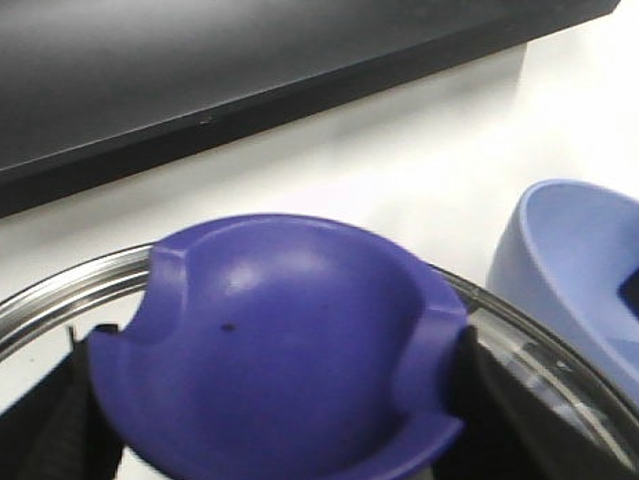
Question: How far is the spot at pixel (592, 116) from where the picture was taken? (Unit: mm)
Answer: approx. 590 mm

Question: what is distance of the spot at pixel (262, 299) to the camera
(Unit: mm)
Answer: approx. 119 mm

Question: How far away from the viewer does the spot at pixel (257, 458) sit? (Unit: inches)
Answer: approx. 3.8 in

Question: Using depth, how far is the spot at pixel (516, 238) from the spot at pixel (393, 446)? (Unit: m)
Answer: approx. 0.179 m

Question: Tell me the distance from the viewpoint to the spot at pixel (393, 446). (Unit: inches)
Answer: approx. 3.8 in

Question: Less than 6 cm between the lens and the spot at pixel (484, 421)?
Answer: no

